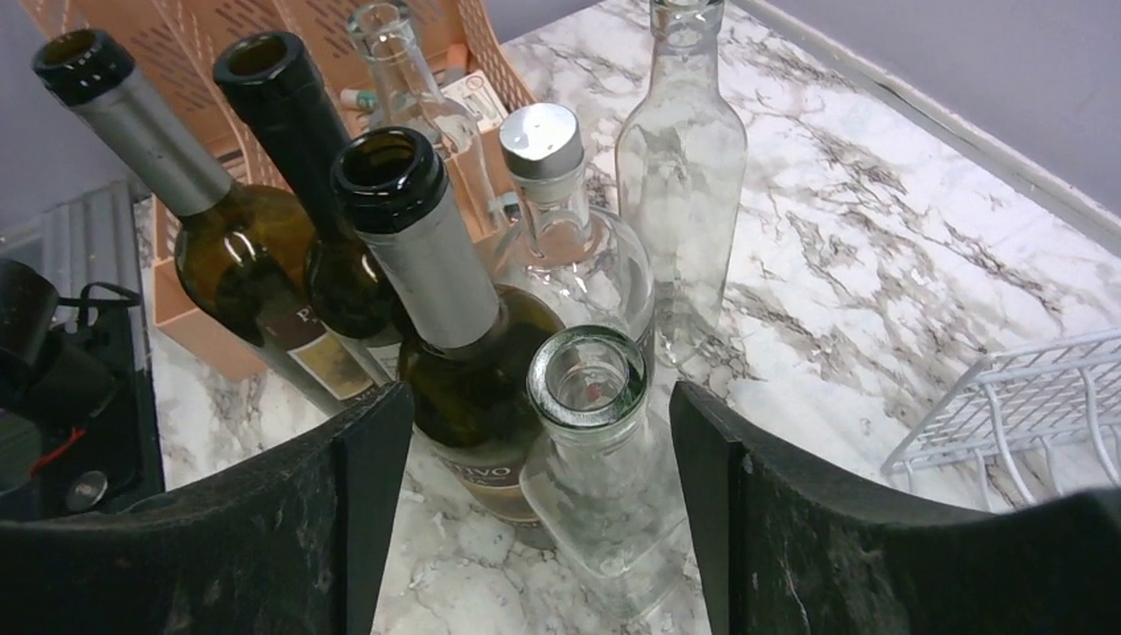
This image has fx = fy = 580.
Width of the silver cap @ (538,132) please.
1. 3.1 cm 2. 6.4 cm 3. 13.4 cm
1
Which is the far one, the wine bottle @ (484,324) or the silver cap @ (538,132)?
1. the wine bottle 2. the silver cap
2
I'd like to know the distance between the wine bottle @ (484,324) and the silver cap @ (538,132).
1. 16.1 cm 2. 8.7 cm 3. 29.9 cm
2
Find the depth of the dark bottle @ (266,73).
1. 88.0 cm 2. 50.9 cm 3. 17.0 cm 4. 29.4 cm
3
